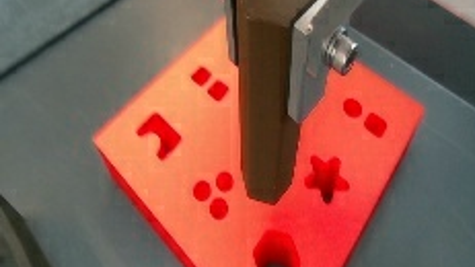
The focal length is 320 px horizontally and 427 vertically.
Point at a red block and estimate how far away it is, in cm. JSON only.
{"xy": [173, 148], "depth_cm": 31.1}
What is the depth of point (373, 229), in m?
0.309
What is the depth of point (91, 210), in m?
0.321
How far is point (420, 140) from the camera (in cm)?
35.8
